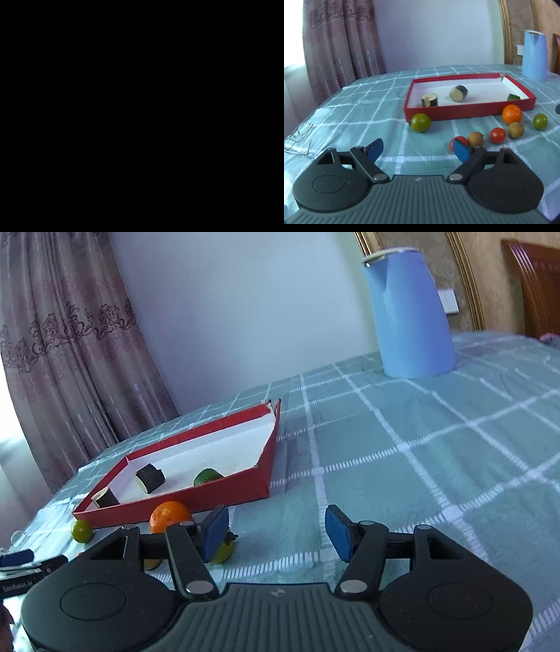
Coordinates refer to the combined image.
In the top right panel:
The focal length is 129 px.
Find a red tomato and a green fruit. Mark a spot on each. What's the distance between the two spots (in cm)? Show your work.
Red tomato: pixel (497, 135), depth: about 16.8 cm
Green fruit: pixel (421, 122), depth: about 21.6 cm
Difference across the image: about 11.8 cm
Depth difference = 21.6 - 16.8 = 4.8 cm
Distance = sqrt(difference across the image^2 + depth difference^2) = sqrt(11.8^2 + 4.8^2) = 12.7 cm
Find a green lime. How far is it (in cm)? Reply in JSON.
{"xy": [513, 97], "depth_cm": 23.4}
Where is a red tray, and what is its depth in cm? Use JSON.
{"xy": [470, 114], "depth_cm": 23.7}
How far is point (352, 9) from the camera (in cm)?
72.2
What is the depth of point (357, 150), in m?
0.09
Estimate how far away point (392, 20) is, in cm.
106.4
